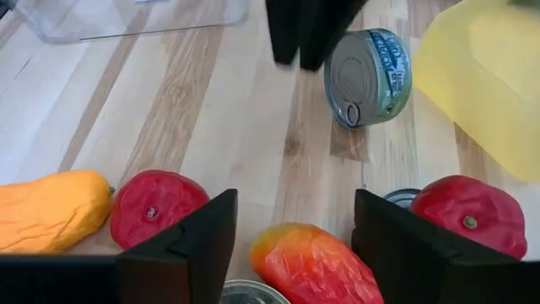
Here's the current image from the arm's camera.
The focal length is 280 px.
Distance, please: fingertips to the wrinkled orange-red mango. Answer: 8.3cm
